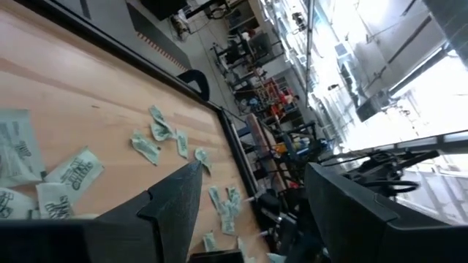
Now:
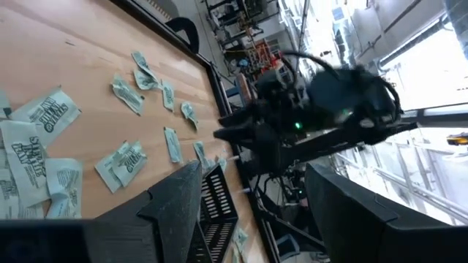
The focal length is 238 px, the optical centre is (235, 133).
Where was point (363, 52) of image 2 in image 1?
[371, 83]
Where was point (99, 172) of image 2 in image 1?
hidden
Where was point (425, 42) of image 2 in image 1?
[431, 69]
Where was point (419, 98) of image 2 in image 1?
[436, 124]
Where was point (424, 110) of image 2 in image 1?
[444, 136]
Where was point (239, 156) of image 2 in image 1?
[254, 197]
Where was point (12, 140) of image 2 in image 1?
[45, 201]
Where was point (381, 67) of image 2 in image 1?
[391, 96]
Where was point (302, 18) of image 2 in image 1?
[306, 56]
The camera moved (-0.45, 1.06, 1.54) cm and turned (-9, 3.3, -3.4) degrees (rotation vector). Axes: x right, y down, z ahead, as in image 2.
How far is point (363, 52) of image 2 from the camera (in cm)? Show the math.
Match in image 1: (371, 83)
Lens distortion: small
Corrected for the turn = (371, 83) rotated by (9, -3.3, 3.4) degrees = (363, 53)
Parallax in y = 53 - 52 = 1 px, too small to triangulate
Estimated depth ≈ 379.0 cm
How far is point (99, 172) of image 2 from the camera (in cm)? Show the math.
Match in image 1: hidden, so can't triangulate
Estimated depth ≈ 23.8 cm
